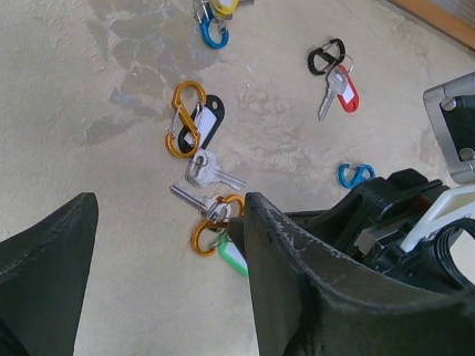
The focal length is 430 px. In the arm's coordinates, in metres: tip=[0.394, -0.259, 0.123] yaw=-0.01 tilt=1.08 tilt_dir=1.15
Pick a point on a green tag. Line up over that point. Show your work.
Green tag: pixel (229, 257)
Spot straight below the gripper: (58, 192)
Error right in the image ≈ 0.122 m
Error up in the image ≈ -0.048 m
Image right, in the arm's axes = (cos(yaw), sin(yaw)) = (cos(-0.01), sin(-0.01)) = (1.000, -0.010)
Image up, in the arm's axes = (-sin(yaw), cos(yaw)) = (0.010, 1.000)
Move = error right × image right + error up × image up = 0.122 × (1.000, -0.010) + (-0.048) × (0.010, 1.000) = (0.122, -0.049) m
Target = tip + move = (0.394, -0.259) + (0.122, -0.049) = (0.516, -0.308) m
Distance to move = √(0.122² + (-0.049)²) = 0.131 m
Lined up before moving (within 0.02 m)? 0.131 ≥ 0.02, so no
